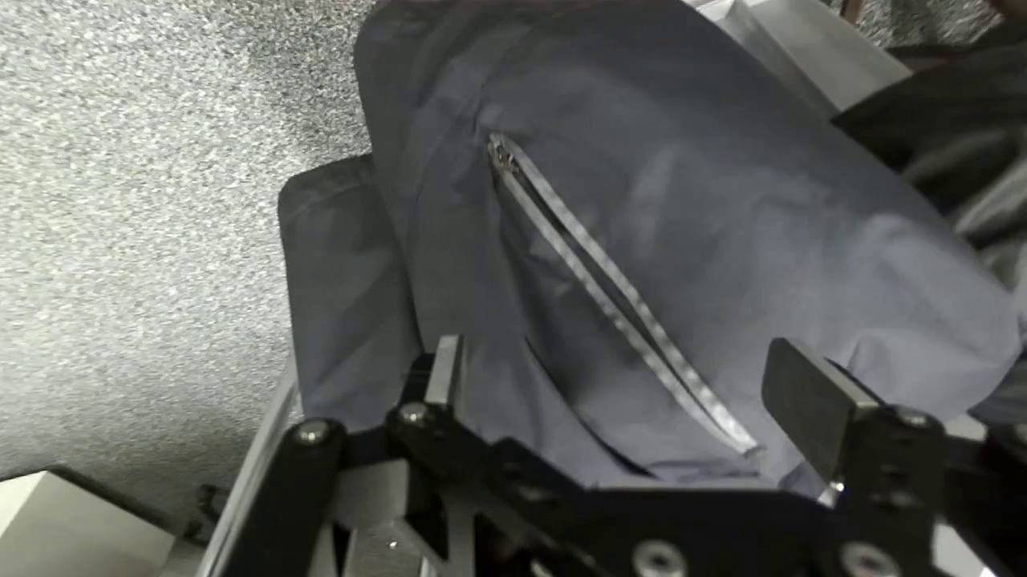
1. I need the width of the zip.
1.7 cm
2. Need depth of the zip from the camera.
26.1 cm
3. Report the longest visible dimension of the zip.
18.5 cm
